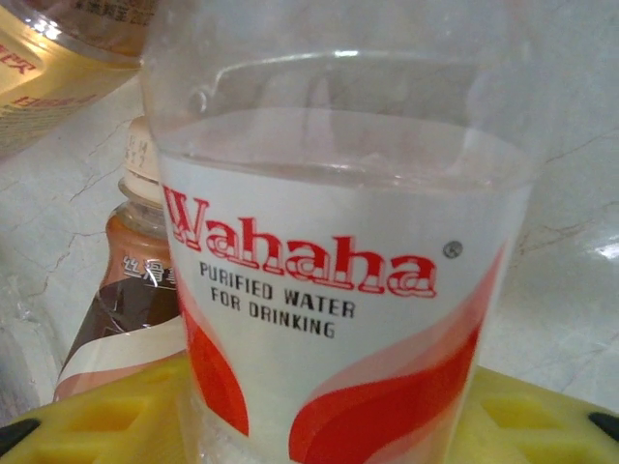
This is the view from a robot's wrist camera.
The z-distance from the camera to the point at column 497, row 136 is 3.5 inches.
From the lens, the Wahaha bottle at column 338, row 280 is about 2.0 inches away.
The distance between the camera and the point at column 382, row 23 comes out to 3.5 inches.
